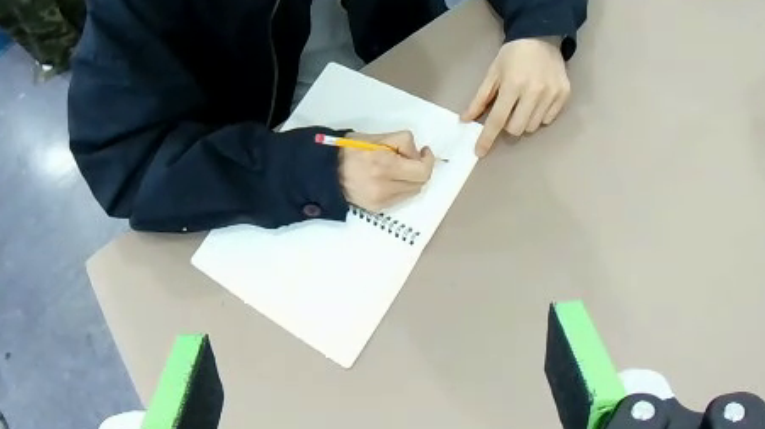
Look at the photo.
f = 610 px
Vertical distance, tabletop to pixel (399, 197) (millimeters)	19
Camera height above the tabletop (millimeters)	565
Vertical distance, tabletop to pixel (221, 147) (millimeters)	80
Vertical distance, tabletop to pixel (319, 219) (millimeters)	0
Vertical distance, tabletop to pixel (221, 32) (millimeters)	78
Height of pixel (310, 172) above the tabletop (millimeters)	59
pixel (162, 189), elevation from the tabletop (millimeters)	82
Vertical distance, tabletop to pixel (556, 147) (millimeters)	0
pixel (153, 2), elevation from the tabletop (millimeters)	171
